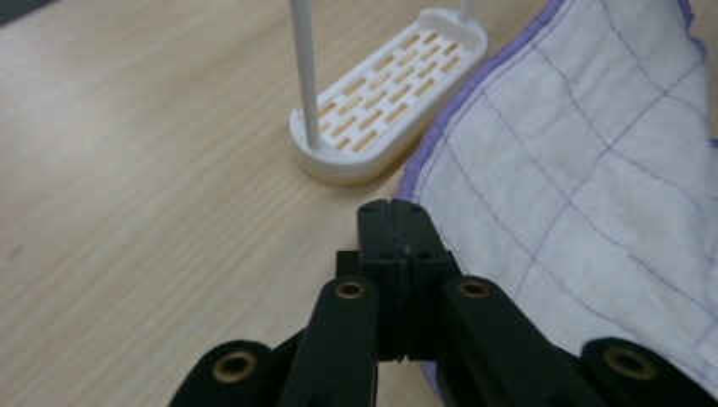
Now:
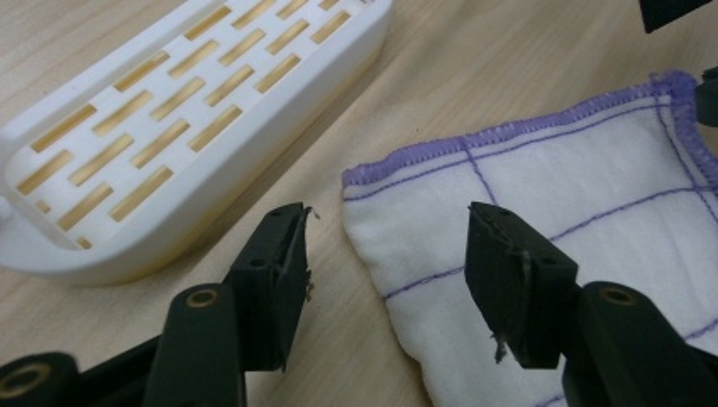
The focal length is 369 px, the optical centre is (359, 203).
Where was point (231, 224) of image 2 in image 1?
[402, 162]
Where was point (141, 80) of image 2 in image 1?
[355, 91]
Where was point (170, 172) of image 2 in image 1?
[376, 133]
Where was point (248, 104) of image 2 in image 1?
[410, 102]
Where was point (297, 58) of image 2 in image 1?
[433, 80]
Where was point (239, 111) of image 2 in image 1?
[406, 105]
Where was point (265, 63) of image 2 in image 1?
[416, 83]
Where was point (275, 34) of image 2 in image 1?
[420, 68]
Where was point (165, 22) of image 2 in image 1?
[363, 63]
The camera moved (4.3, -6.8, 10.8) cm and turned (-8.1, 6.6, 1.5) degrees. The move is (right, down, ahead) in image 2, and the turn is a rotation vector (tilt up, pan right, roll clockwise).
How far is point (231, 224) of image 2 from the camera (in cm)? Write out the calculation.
Match in image 1: (402, 162)
Lens distortion: small
Corrected for the turn = (402, 162) rotated by (8.1, -6.6, -1.5) degrees = (358, 108)
Shift in x = 358 - 231 = 127 px
Pixels from centre = 358 - 359 = -1 px
Depth = (focal length * move right - pixels from centre * move ahead) / shift = (369 * 4.3 - (-1) * 10.8) / 127 = (1586.7 - (-10.8)) / 127 = 1597.5 / 127 = 12.6 cm
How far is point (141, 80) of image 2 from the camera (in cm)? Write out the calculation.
Match in image 1: (355, 91)
Lens distortion: small
Corrected for the turn = (355, 91) rotated by (8.1, -6.6, -1.5) degrees = (307, 30)
Shift in x = 307 - 141 = 166 px
Pixels from centre = 307 - 359 = -52 px
Depth = (focal length * move right - pixels from centre * move ahead) / shift = (369 * 4.3 - (-52) * 10.8) / 166 = (1586.7 - (-561.6)) / 166 = 2148.3 / 166 = 12.9 cm
